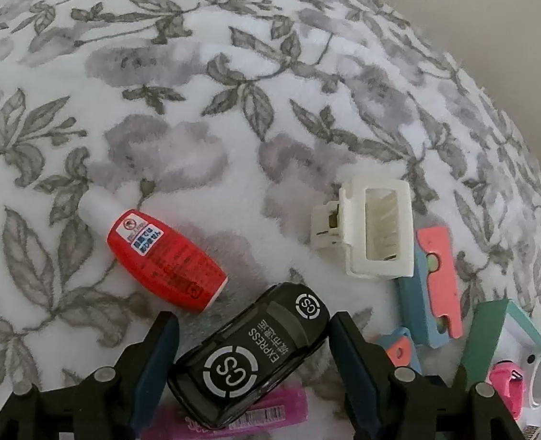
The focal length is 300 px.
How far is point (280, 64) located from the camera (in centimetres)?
18.5

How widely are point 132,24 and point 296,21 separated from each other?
5.17 inches

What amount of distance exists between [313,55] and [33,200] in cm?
20.8

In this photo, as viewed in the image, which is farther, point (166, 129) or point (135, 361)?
point (166, 129)

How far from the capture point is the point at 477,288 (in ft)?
0.603

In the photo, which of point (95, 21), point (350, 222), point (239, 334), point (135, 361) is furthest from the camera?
point (95, 21)

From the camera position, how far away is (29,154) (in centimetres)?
12.1

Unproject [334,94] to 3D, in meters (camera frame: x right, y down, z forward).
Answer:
(0.045, -0.088, 0.190)

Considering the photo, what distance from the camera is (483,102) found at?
0.897 ft

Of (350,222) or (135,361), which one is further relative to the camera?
(350,222)

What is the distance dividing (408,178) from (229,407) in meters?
0.174

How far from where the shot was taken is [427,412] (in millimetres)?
55

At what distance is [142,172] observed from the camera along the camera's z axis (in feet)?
0.453

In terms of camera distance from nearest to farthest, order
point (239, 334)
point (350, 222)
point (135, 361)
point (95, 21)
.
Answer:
point (135, 361) < point (239, 334) < point (350, 222) < point (95, 21)

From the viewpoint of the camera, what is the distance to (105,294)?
11.7cm

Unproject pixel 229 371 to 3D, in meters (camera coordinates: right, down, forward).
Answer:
(-0.013, 0.050, 0.089)

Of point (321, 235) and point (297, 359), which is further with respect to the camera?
point (321, 235)

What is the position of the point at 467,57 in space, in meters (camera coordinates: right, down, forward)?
(0.273, -0.228, 0.292)

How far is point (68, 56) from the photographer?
0.144m

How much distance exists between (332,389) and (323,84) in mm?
192

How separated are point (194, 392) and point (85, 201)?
93 mm

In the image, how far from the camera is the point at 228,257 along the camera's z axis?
139 millimetres
